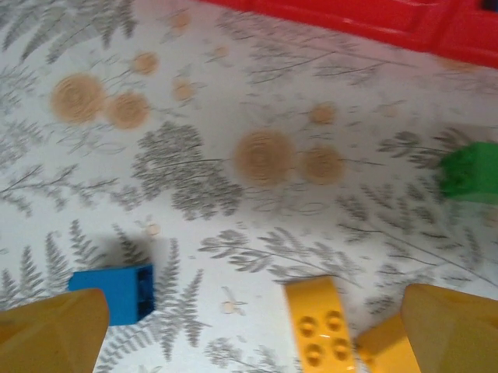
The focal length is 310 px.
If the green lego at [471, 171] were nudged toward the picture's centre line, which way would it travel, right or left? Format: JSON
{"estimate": "left"}
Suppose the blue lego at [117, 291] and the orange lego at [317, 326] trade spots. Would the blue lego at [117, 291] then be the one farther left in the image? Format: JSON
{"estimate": "no"}
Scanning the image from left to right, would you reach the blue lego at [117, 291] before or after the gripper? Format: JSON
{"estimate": "before"}
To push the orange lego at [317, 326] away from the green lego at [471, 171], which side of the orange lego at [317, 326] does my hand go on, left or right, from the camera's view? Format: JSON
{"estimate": "right"}
